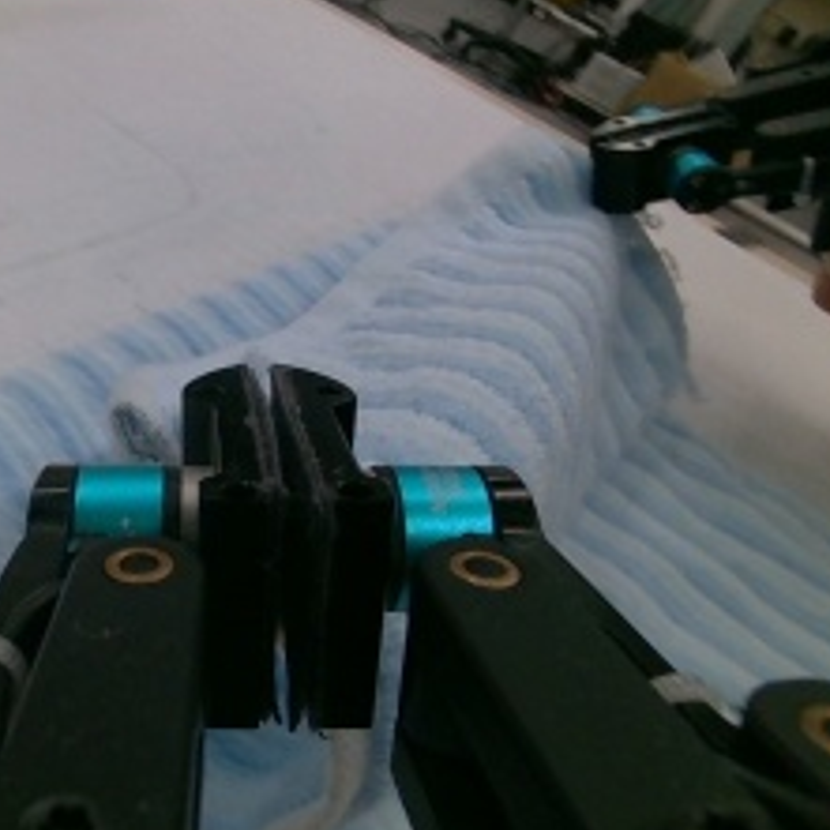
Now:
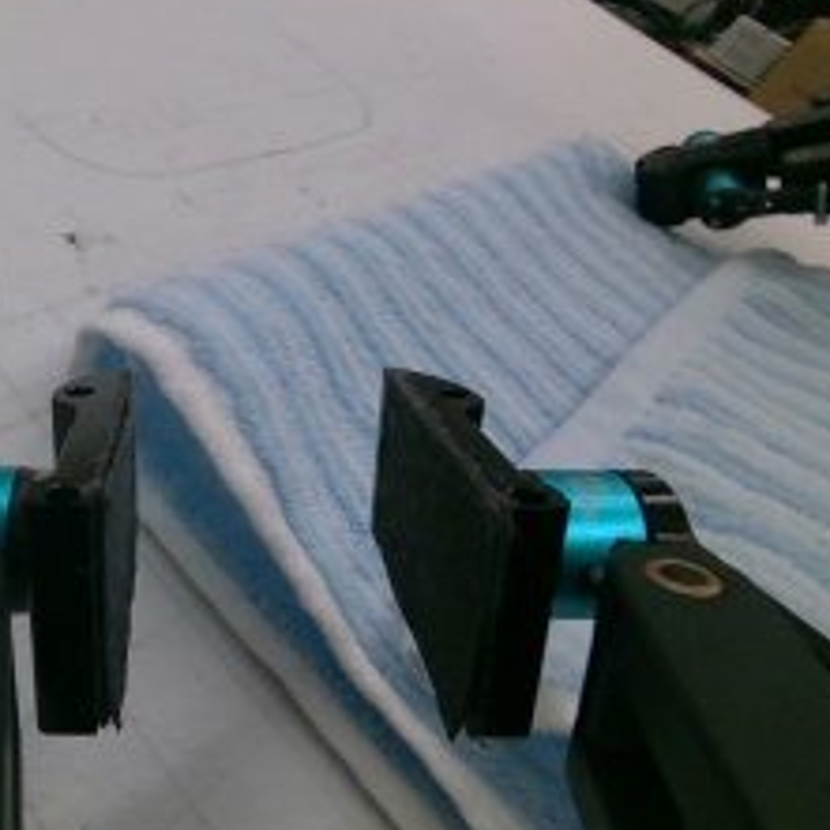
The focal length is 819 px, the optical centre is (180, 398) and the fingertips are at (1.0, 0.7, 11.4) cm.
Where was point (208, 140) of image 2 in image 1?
[25, 237]
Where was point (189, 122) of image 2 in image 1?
[7, 220]
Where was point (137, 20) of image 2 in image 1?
out of view
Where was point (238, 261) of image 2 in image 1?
[16, 374]
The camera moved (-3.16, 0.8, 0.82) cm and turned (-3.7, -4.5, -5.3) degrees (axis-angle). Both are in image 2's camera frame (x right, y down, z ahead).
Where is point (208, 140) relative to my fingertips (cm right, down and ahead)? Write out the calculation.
In image 1: (25, 237)
Lens distortion: small
Corrected for the turn = (25, 237) rotated by (3.7, 4.5, 5.3) degrees = (107, 173)
Parallax in x = 107 - 208 = -101 px
Pixels from centre = 107 - 180 = -73 px
Depth = (focal length · move right - pixels from centre · move ahead) / parallax = (819 · (-3.16) - (-73) · 0.82) / (-101) = (-2588.04 - (-59.86)) / (-101) = -2528.18 / (-101) = 25.0 cm
Right of the camera = (x - centre x) · depth / focal length = (208 - 180) · 25.0 / 819 = 0.9 cm
Down from the camera = (y - centre y) · depth / focal length = (140 - 398) · 25.0 / 819 = -7.9 cm
From the fingertips = (right, down, depth) - fingertips = (0.9, -7.9, 25.0) - (1.0, 0.7, 11.4) = (-0.1, -8.6, 13.6) cm
Between the fingers? no
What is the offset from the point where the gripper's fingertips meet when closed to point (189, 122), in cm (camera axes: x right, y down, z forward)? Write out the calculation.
In image 1: (7, 220)
Lens distortion: small
Corrected for the turn = (7, 220) rotated by (3.7, 4.5, 5.3) degrees = (90, 154)
Parallax in x = 90 - 189 = -99 px
Pixels from centre = 90 - 180 = -90 px
Depth = (focal length · move right - pixels from centre · move ahead) / parallax = (819 · (-3.16) - (-90) · 0.82) / (-99) = (-2588.04 - (-73.8)) / (-99) = -2514.24 / (-99) = 25.4 cm
Right of the camera = (x - centre x) · depth / focal length = (189 - 180) · 25.4 / 819 = 0.3 cm
Down from the camera = (y - centre y) · depth / focal length = (122 - 398) · 25.4 / 819 = -8.6 cm
From the fingertips = (right, down, depth) - fingertips = (0.3, -8.6, 25.4) - (1.0, 0.7, 11.4) = (-0.7, -9.3, 14.0) cm
Between the fingers? no
